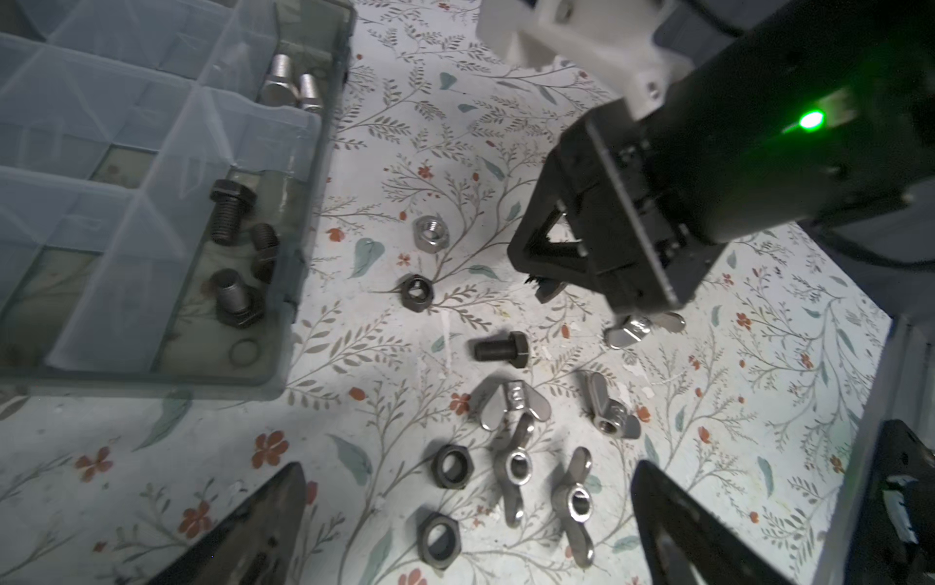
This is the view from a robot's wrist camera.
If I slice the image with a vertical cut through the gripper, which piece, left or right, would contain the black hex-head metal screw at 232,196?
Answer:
left
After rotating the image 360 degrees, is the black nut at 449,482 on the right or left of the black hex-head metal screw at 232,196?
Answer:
right
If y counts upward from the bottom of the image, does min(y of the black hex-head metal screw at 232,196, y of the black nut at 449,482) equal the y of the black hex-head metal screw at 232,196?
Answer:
no
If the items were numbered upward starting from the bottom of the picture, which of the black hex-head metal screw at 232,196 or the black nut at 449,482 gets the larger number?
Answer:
the black hex-head metal screw
